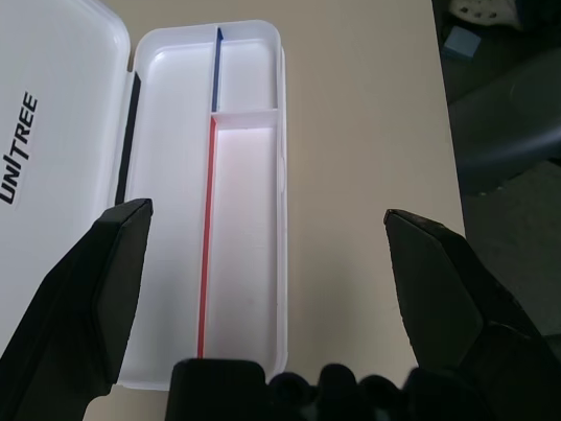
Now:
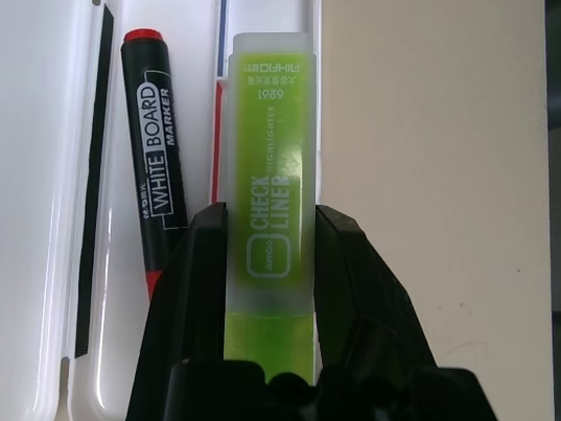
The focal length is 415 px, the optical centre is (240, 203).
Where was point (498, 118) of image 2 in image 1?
[413, 137]
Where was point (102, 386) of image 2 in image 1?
hidden
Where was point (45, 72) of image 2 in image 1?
[92, 113]
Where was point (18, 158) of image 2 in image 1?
[70, 166]
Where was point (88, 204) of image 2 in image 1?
[116, 204]
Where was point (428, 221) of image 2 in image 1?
[367, 210]
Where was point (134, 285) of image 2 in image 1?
[147, 263]
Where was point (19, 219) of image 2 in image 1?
[67, 208]
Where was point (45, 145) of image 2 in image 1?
[89, 161]
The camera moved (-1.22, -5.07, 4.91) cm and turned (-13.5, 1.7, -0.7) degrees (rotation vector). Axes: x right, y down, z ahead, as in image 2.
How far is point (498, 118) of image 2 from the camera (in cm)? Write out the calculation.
Same point in image 1: (413, 137)
Lens distortion: small
Corrected for the turn = (413, 137) rotated by (13.5, -1.7, 0.7) degrees = (411, 35)
Parallax in x = 411 - 498 = -87 px
Pixels from centre = 411 - 240 = 171 px
Depth = (focal length * move right - pixels from centre * move ahead) / parallax = (415 * (-1.22) - 171 * 4.91) / (-87) = (-506.3 - 839.61) / (-87) = -1345.91 / (-87) = 15.5 cm
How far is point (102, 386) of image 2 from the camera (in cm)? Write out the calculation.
Same point in image 1: hidden, so can't triangulate
Depth by eye ≈ 15.3 cm
